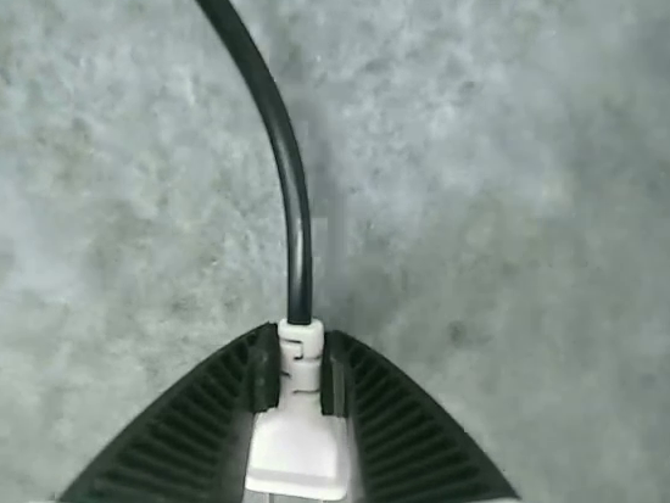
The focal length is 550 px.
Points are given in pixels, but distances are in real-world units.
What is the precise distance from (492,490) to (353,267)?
6.2cm

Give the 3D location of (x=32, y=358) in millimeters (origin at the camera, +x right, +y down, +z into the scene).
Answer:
(-78, 27, 141)

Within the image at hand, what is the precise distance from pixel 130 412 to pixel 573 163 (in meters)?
0.127

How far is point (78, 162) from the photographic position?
120 mm

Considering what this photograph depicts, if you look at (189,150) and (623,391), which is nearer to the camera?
(189,150)

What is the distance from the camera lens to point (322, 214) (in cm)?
12.7

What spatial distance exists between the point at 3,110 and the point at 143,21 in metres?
0.036

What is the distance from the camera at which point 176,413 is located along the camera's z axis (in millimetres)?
97

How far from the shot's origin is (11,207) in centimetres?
12.4

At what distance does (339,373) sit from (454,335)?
1.63 inches

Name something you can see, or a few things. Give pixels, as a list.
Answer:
- white plug (297, 453)

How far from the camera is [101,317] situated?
0.447 ft

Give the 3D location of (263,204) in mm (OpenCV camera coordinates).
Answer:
(-16, -11, 126)

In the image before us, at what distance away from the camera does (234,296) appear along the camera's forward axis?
0.443ft

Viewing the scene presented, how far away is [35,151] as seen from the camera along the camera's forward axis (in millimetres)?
119

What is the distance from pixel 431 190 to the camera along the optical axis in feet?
0.412

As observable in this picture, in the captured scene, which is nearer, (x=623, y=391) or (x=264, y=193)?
(x=264, y=193)
